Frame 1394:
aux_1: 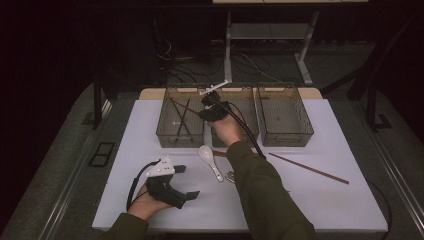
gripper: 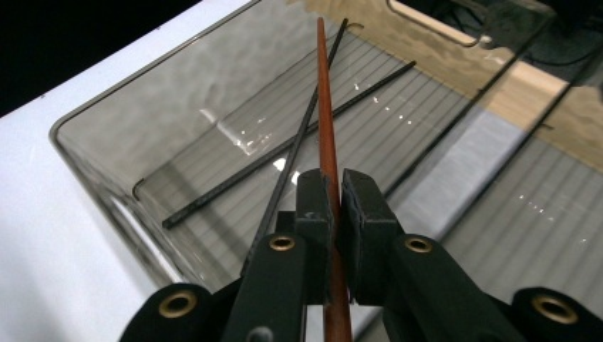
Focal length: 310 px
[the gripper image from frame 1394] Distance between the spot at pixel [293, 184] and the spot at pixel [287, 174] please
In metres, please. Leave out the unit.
0.008

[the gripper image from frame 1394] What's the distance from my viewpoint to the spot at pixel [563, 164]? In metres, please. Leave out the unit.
0.218

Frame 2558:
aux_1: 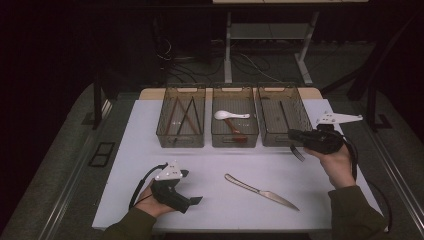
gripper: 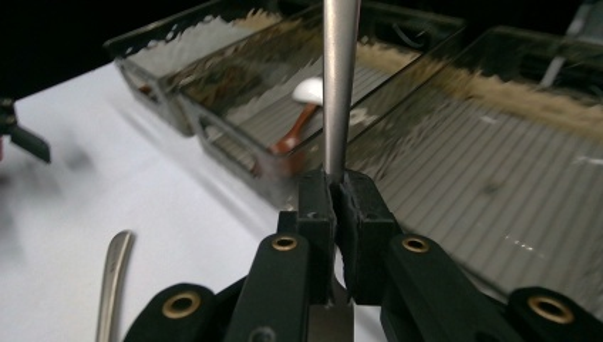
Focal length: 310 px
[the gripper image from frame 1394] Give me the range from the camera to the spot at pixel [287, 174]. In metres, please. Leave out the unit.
0.225

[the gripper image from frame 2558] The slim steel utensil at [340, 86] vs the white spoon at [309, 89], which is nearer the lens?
slim steel utensil

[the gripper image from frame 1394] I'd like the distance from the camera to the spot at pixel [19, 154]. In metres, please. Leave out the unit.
0.254

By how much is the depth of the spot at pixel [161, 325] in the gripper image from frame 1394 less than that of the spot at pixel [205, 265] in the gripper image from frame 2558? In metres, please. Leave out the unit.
0.187

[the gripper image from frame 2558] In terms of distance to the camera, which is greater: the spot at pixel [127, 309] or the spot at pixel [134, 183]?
spot at pixel [134, 183]

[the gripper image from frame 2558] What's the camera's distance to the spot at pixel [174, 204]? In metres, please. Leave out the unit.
0.286

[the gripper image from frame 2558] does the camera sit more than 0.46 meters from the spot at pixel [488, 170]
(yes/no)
No

